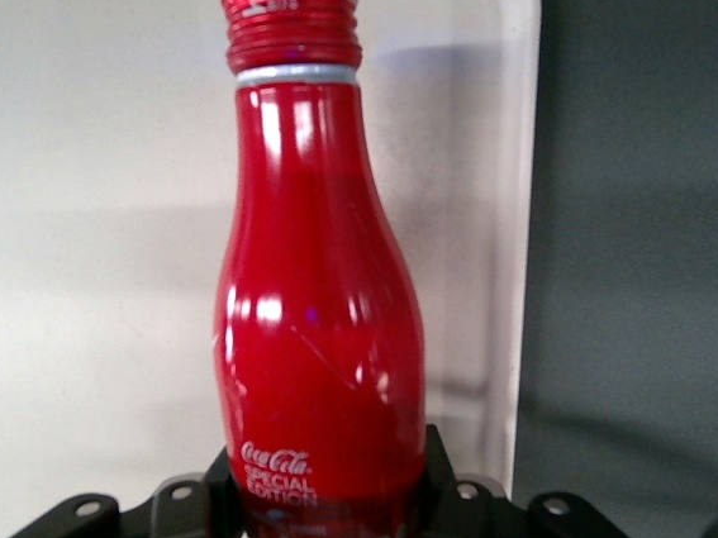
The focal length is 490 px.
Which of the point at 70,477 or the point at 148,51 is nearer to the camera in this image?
the point at 148,51

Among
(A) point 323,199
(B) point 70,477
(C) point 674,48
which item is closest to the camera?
(A) point 323,199

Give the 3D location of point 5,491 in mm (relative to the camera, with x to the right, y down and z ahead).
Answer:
(-170, 107, 231)

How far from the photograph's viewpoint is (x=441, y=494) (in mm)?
104

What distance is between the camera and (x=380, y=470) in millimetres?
101

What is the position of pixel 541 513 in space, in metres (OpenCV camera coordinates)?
(0.037, 0.049, 0.096)

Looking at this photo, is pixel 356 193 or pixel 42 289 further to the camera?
pixel 42 289

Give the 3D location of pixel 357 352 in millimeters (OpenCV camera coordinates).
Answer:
(0, 16, 92)

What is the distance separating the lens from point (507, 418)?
16.6 centimetres

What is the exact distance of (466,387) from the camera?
16.7cm

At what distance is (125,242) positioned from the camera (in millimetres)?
189

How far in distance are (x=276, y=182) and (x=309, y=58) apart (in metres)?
0.023

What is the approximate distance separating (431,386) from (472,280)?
0.041m

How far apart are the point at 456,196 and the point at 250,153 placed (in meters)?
0.081

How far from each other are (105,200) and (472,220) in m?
0.138

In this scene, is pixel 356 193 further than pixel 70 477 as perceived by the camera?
No

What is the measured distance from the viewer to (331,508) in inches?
3.93

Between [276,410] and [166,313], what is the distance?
0.114 m

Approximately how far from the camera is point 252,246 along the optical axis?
0.093 meters

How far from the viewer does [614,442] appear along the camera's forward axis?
0.159 m

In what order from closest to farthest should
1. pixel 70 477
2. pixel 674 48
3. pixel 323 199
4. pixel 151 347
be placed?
pixel 323 199 < pixel 674 48 < pixel 151 347 < pixel 70 477

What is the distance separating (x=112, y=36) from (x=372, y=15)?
3.76 inches

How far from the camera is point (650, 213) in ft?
0.476
